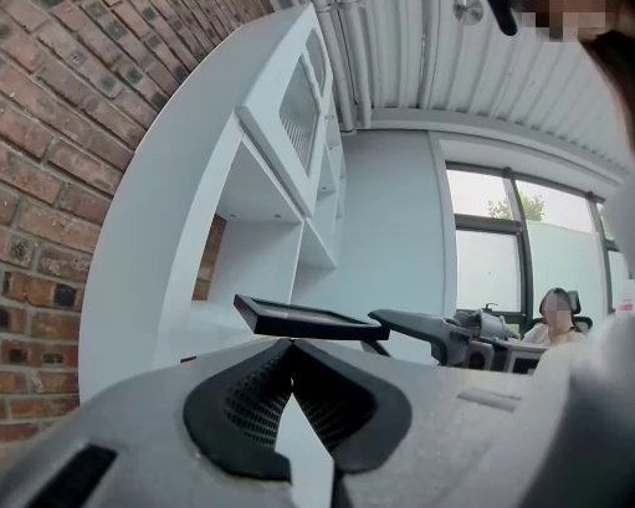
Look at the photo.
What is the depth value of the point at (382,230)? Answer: 134.0 centimeters.
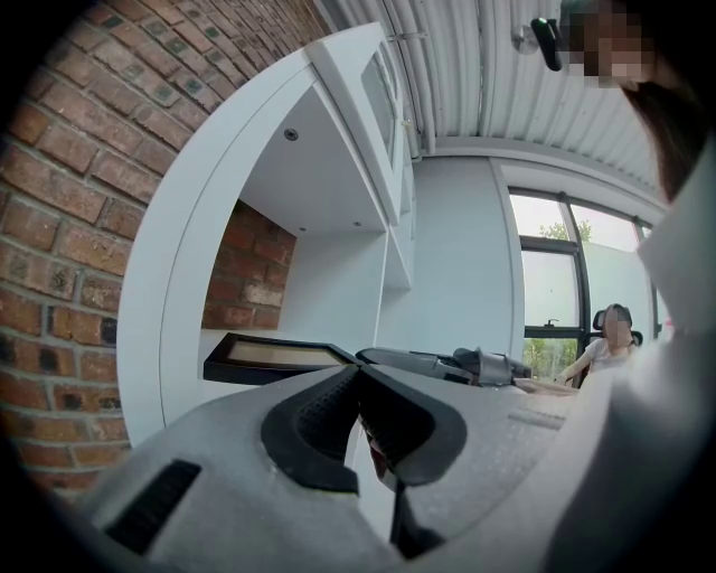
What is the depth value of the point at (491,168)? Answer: 115.4 centimeters.
